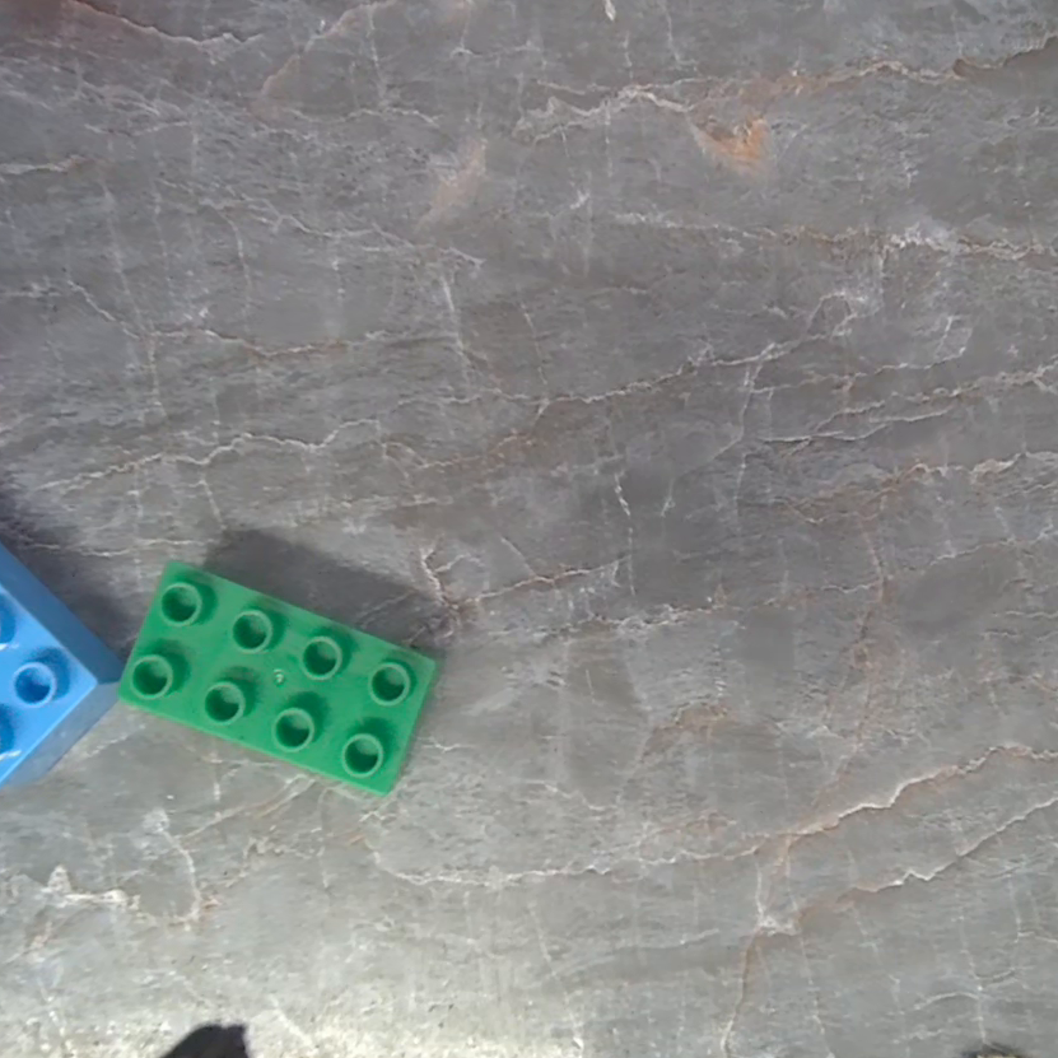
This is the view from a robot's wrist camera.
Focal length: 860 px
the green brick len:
6.4 cm
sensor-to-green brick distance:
19.6 cm
